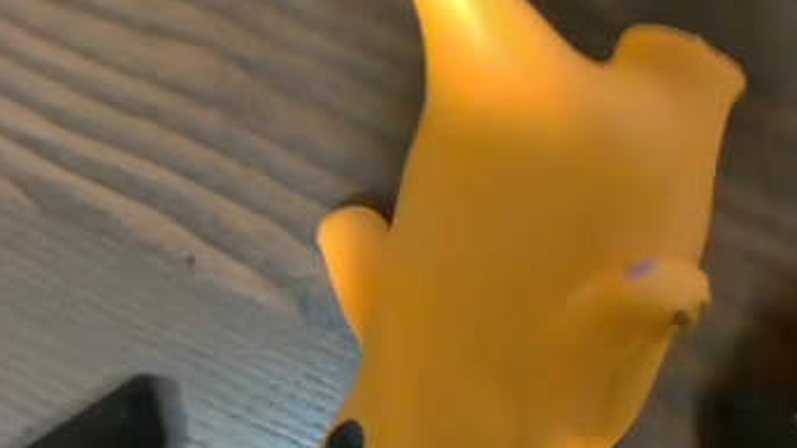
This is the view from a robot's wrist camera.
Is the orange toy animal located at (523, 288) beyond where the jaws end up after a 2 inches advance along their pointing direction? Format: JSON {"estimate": false}
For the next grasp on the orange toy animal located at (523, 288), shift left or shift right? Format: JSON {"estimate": "right"}
